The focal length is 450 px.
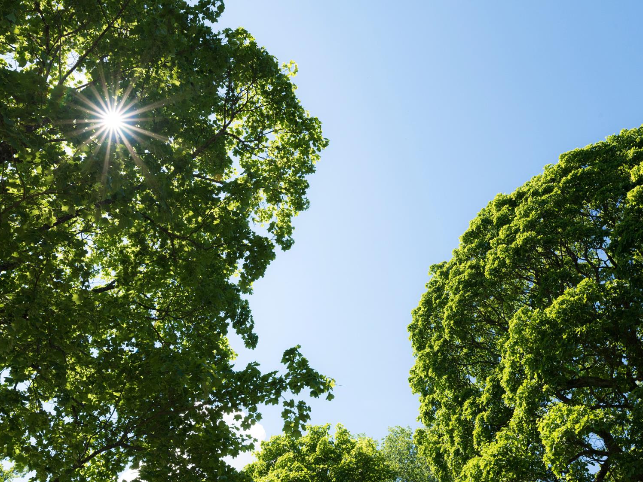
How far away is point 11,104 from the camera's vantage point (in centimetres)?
724

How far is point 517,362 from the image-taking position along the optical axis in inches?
548

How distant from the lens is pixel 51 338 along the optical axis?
7815 mm

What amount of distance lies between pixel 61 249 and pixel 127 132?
4.29 metres

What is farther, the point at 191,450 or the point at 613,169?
the point at 613,169

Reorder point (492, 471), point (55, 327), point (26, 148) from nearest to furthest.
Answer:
point (26, 148) < point (55, 327) < point (492, 471)

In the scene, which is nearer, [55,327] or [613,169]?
[55,327]

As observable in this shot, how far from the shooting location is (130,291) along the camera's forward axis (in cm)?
1074

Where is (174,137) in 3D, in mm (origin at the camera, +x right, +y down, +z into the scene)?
(-3135, -2215, 9744)

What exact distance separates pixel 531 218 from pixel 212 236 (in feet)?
38.3

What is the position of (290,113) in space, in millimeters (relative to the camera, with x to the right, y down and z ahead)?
(-861, -3541, 12583)

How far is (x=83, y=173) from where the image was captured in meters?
6.71

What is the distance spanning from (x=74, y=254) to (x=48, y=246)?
1431 mm

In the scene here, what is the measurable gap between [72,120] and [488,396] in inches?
569

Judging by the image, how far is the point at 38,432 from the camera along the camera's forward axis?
7.87 meters

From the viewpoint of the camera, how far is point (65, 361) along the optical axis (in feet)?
26.4

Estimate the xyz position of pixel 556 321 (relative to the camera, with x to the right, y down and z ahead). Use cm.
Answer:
(675, 233, 1276)

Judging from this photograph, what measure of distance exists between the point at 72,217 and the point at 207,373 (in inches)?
150

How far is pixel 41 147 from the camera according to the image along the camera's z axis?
21.9ft

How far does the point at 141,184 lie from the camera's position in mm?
7850

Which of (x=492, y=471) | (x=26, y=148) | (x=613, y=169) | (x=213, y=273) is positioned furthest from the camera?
(x=613, y=169)

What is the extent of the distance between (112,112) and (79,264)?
3.44 m

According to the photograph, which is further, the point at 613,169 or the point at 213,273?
the point at 613,169
